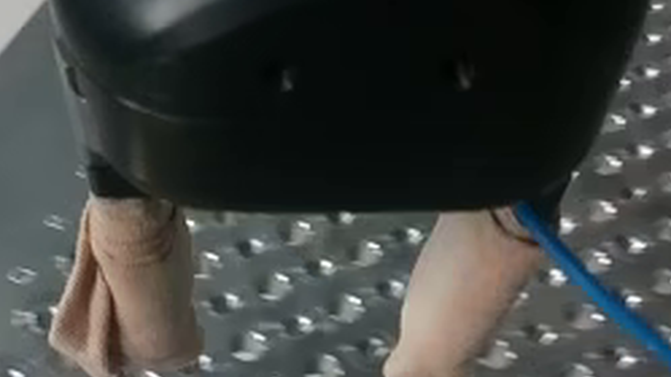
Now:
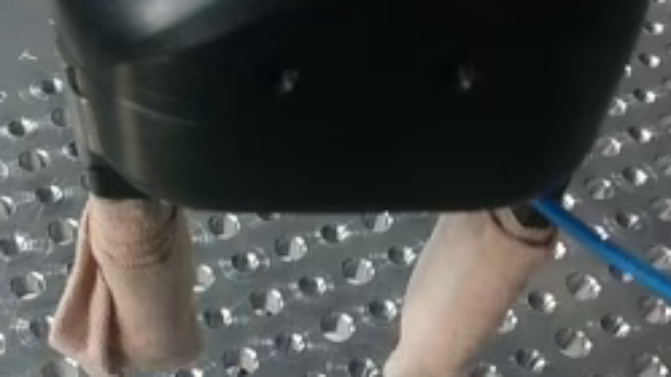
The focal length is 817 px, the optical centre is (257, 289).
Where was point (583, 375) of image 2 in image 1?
out of view
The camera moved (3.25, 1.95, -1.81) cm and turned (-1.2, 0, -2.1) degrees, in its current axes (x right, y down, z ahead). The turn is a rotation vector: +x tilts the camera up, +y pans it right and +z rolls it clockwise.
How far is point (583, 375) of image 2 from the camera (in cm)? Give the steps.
Match in image 1: out of view, so can't triangulate
Depth ~ 21.5 cm
